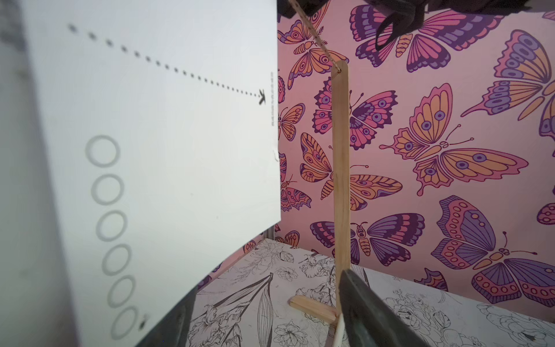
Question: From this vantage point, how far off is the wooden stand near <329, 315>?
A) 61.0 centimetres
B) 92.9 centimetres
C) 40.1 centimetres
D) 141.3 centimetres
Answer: C)

